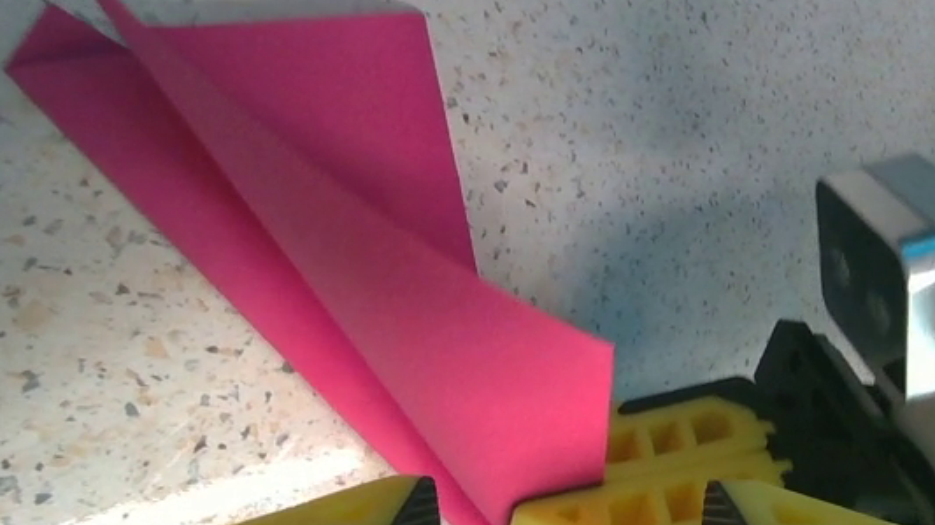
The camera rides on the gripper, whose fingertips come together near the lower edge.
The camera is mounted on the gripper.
Q1. What forward advance puts the fingertips level with the paper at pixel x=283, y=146 in cm? A rough figure will do. Tell me briefly.
A1. It's 6 cm.

Q2. In the wrist cam view, is the paper up or down from where the gripper points, and by how much in cm? A rough figure will do. Tell me briefly.
A2. Looks like 3 cm up.

Q3. Could you tell me how far to the left or right the paper is from the fingers in cm? A rough figure will do. Tell me briefly.
A3. About 6 cm to the left.

